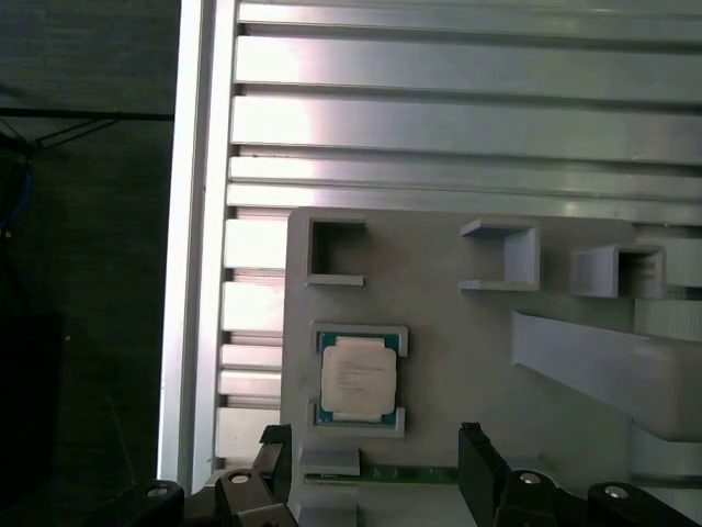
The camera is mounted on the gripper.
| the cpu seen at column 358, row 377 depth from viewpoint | 25.4 cm |
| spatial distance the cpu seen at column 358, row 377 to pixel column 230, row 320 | 9.0 cm |
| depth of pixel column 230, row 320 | 27.9 cm |
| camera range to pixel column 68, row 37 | 115.8 cm |
